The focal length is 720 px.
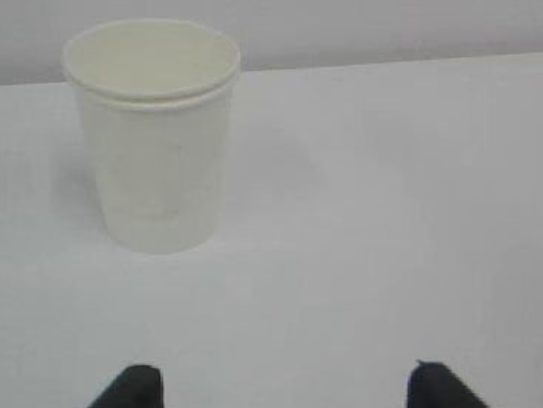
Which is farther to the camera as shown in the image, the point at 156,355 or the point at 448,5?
the point at 448,5

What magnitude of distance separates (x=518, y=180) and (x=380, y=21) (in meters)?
0.17

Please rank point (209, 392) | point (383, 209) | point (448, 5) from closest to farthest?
point (209, 392)
point (383, 209)
point (448, 5)

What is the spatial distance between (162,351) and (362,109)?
23.2 centimetres

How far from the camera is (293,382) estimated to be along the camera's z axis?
0.890 feet

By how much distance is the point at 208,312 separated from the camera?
29.9 centimetres

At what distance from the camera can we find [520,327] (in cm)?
30.4

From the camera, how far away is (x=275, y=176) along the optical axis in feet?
1.27

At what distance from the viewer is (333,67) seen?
50.3 cm

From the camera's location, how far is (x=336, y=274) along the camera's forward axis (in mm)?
324

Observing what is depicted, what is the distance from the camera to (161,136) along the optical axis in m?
0.28

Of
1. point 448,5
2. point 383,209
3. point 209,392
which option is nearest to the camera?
point 209,392

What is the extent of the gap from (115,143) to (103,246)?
0.06 meters

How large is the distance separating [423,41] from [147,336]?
333mm

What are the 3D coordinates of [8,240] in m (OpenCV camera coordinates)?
(-0.119, 0.017, 0.329)

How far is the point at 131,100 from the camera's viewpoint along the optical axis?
0.27 metres

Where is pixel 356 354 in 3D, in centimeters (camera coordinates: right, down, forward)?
(3.4, 6.0, 28.5)

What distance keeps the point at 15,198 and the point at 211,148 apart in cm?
11.6

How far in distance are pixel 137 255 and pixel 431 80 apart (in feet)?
0.86

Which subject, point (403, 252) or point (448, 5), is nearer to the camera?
point (403, 252)

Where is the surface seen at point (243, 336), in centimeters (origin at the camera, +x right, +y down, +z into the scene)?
(-1.1, 5.3, 28.9)

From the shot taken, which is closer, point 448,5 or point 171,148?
point 171,148

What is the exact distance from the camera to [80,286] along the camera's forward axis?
1.007ft
